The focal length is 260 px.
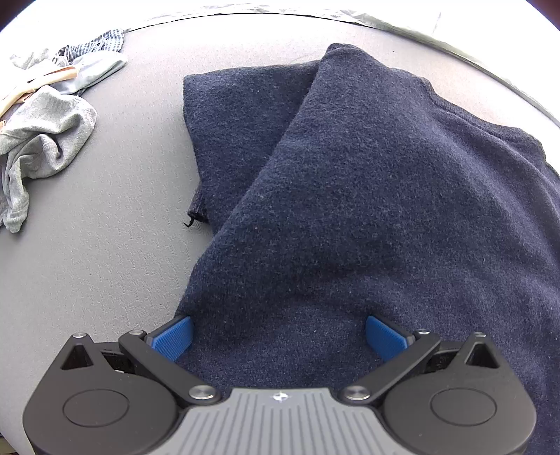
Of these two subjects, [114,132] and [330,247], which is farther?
[114,132]

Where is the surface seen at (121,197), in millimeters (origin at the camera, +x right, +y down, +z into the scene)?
(-136, -50, 194)

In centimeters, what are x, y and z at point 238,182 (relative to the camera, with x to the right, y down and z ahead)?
(-2.6, -4.6, 16.4)

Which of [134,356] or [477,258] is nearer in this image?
[134,356]

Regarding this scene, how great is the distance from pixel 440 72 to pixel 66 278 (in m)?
0.504

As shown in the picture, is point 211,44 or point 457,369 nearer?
point 457,369

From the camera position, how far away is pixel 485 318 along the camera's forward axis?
0.137 metres

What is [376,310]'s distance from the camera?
142 millimetres

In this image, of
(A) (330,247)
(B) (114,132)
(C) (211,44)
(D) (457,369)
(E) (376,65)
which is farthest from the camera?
(C) (211,44)

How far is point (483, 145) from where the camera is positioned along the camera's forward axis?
0.175 metres

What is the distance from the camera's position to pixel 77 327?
0.525 feet

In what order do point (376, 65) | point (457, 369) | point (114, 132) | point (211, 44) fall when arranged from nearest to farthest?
point (457, 369), point (376, 65), point (114, 132), point (211, 44)

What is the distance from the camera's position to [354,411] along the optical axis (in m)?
0.052

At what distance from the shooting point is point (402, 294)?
14.7 cm

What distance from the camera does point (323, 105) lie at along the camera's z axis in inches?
5.92

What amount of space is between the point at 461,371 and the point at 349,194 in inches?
4.30

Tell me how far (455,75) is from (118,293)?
0.486 metres

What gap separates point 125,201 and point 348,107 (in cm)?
18.9

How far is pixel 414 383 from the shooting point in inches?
2.32

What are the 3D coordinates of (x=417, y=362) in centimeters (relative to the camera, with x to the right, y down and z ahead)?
(4.5, 3.5, 7.1)

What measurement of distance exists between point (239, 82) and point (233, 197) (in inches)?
4.14

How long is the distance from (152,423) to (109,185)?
0.735ft

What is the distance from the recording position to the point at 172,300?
0.166 meters
